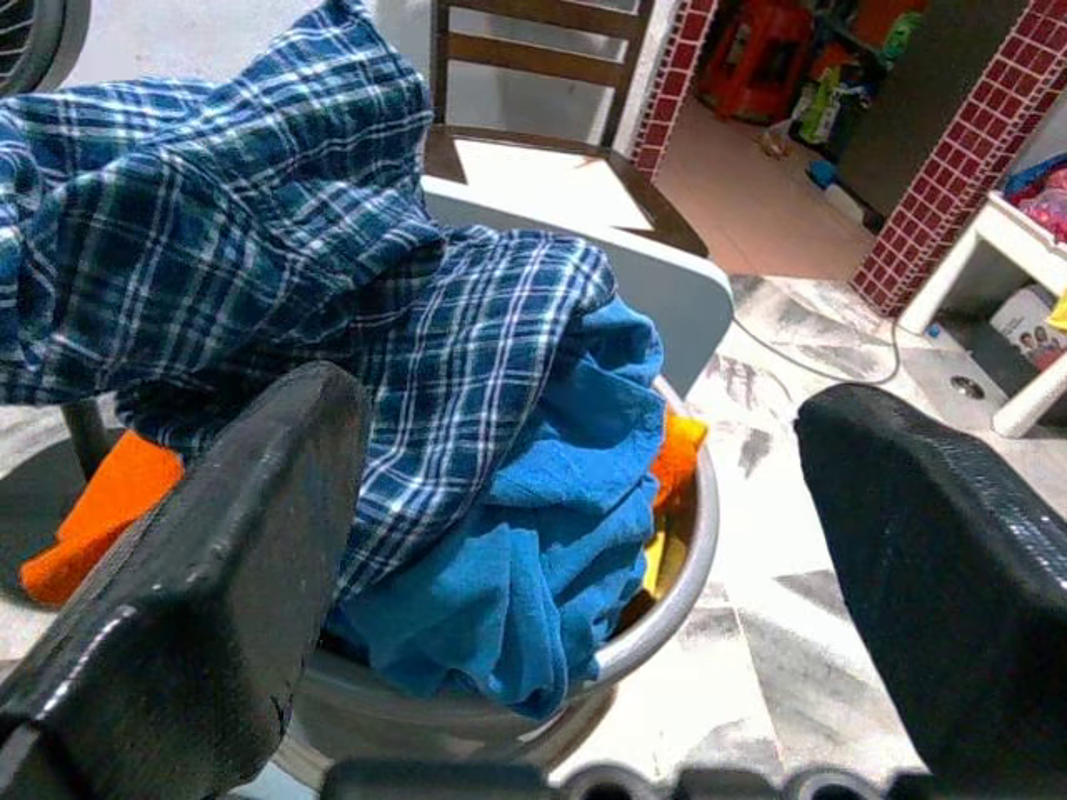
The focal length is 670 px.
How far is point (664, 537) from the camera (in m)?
0.41
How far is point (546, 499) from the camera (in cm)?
27.5
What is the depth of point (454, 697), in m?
0.29
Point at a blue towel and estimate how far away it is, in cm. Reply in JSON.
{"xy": [505, 612], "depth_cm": 25.6}
